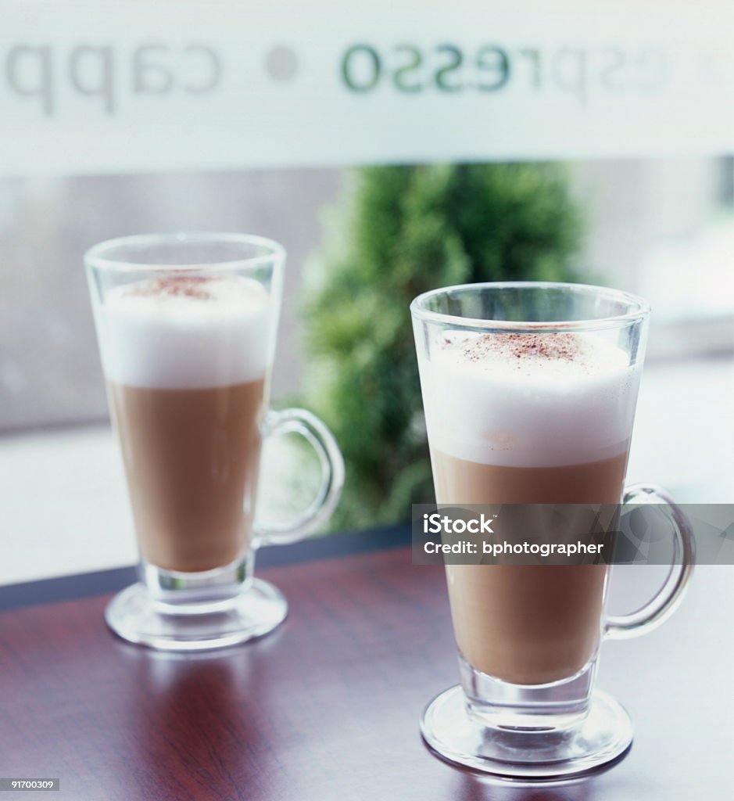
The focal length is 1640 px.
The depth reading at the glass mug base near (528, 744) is 528 mm.
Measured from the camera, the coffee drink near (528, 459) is 508 mm away.
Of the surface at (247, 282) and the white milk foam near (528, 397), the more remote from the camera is the surface at (247, 282).
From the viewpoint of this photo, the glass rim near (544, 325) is 491 mm away.
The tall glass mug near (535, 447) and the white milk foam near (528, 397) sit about 16 mm from each other.
